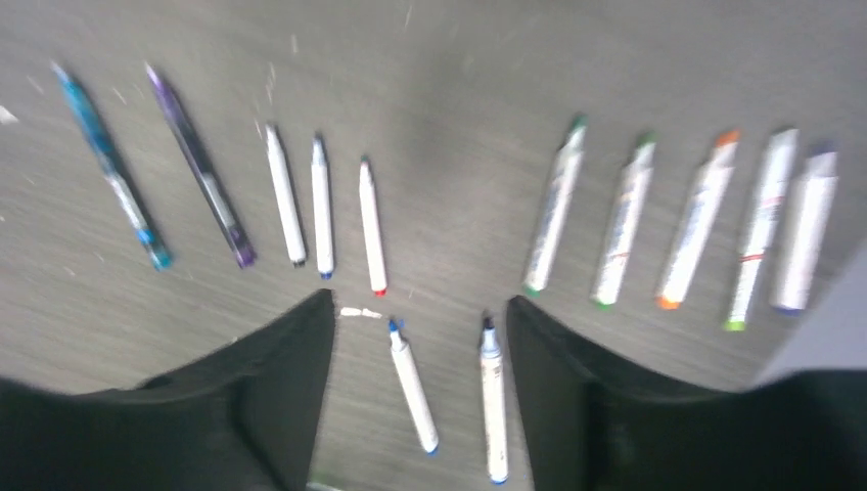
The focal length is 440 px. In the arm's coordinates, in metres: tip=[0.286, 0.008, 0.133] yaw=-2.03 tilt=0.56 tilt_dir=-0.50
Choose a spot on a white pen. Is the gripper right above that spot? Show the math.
White pen: pixel (772, 186)
Going straight down, the gripper lands at: (417, 214)
Gap right in the image ≈ 0.218 m
Gap up in the image ≈ 0.017 m
Image right, in the arm's axes = (cos(yaw), sin(yaw)) = (cos(-2.03), sin(-2.03)) = (-0.443, -0.896)
Image up, in the arm's axes = (-sin(yaw), cos(yaw)) = (0.896, -0.443)
Move = gap right · image right + gap up · image up = 0.218 · (-0.443, -0.896) + 0.017 · (0.896, -0.443) = (-0.081, -0.203) m
Target = tip + move = (0.286, 0.008) + (-0.081, -0.203) = (0.205, -0.195) m
Distance to move = √((-0.081)² + (-0.203)²) = 0.219 m
Lined up (within 0.02 m)? 0.219 ≥ 0.02, so no
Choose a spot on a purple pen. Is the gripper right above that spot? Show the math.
Purple pen: pixel (179, 123)
Going straight down, the gripper lands at: (417, 214)
Gap right in the image ≈ -0.133 m
Gap up in the image ≈ 0.056 m
Image right, in the arm's axes = (cos(yaw), sin(yaw)) = (cos(-2.03), sin(-2.03)) = (-0.443, -0.896)
Image up, in the arm's axes = (-sin(yaw), cos(yaw)) = (0.896, -0.443)
Move = gap right · image right + gap up · image up = -0.133 · (-0.443, -0.896) + 0.056 · (0.896, -0.443) = (0.109, 0.094) m
Target = tip + move = (0.286, 0.008) + (0.109, 0.094) = (0.395, 0.102) m
Distance to move = √(0.109² + 0.094²) = 0.144 m
Lined up (within 0.02 m)? 0.144 ≥ 0.02, so no
